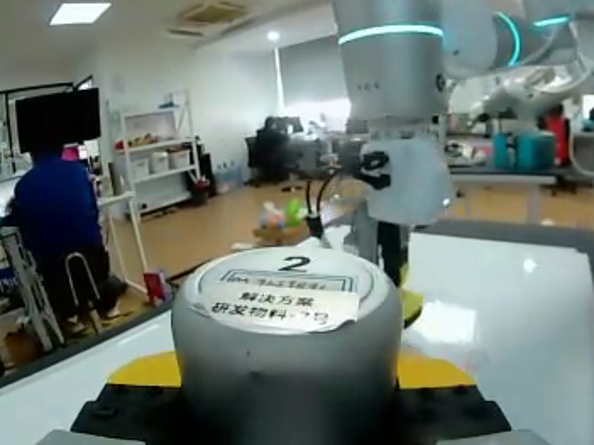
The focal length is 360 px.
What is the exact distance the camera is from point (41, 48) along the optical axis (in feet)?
11.31

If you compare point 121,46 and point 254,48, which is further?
point 254,48

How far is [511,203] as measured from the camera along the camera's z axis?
10.654ft

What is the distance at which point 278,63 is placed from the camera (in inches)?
228.72

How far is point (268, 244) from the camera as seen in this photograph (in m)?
3.12

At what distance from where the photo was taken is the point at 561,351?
12.40 inches

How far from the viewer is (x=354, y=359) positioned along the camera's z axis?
0.07 metres

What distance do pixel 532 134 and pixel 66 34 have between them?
4.84 m

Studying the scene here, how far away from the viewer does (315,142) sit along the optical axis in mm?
5202

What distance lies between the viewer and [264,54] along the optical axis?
231.38 inches

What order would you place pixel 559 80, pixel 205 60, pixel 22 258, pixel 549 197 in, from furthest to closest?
1. pixel 205 60
2. pixel 549 197
3. pixel 22 258
4. pixel 559 80

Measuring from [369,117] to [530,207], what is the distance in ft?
4.87

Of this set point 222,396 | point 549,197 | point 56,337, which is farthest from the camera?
point 549,197

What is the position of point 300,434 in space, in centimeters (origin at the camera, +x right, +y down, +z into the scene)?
(0.1, 4.5, 6.6)

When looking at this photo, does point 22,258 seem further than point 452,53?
Yes

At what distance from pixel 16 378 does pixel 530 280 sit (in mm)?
781

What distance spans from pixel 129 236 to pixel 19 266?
2.46 metres

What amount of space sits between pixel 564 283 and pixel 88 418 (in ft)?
2.01

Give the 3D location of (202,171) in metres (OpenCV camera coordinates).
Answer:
(-1.462, -0.772, 5.356)

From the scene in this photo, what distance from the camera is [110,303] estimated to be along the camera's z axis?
1.85 meters

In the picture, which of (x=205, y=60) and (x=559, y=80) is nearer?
(x=559, y=80)

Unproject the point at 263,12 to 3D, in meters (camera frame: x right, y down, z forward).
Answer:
(-0.464, -2.829, 4.239)

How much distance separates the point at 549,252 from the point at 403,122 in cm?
49.2
